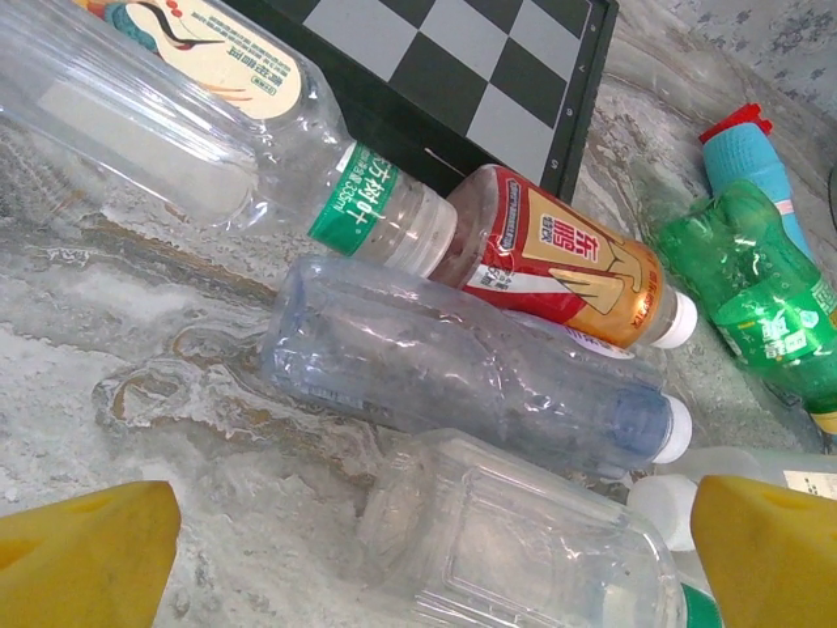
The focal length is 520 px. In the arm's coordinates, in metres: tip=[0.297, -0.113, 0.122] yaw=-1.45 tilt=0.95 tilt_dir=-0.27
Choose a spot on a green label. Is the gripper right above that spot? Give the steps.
Green label: pixel (353, 209)
Going straight down, the gripper lands at: (290, 520)
Offset right in the picture ≈ 0.001 m
Offset up in the picture ≈ 0.102 m
Picture right, in the arm's axes = (cos(yaw), sin(yaw)) = (cos(-1.45), sin(-1.45)) = (0.121, -0.993)
Picture up, in the arm's axes = (-sin(yaw), cos(yaw)) = (0.993, 0.121)
Move = offset right · picture right + offset up · picture up = 0.001 · (0.121, -0.993) + 0.102 · (0.993, 0.121) = (0.101, 0.011) m
New position = tip + move = (0.297, -0.113) + (0.101, 0.011) = (0.398, -0.102) m
Distance to move = √(0.101² + 0.011²) = 0.102 m
Lined up (within 0.02 m)? 0.102 ≥ 0.02, so no
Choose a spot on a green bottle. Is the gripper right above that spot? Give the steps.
Green bottle: pixel (763, 293)
Going straight down, the gripper lands at: (290, 520)
Offset right in the picture ≈ 0.240 m
Offset up in the picture ≈ 0.119 m
Picture right, in the arm's axes = (cos(yaw), sin(yaw)) = (cos(-1.45), sin(-1.45)) = (0.121, -0.993)
Picture up, in the arm's axes = (-sin(yaw), cos(yaw)) = (0.993, 0.121)
Move = offset right · picture right + offset up · picture up = 0.240 · (0.121, -0.993) + 0.119 · (0.993, 0.121) = (0.147, -0.224) m
New position = tip + move = (0.297, -0.113) + (0.147, -0.224) = (0.444, -0.337) m
Distance to move = √(0.147² + (-0.224)²) = 0.268 m
Lined up (within 0.02 m)? 0.268 ≥ 0.02, so no
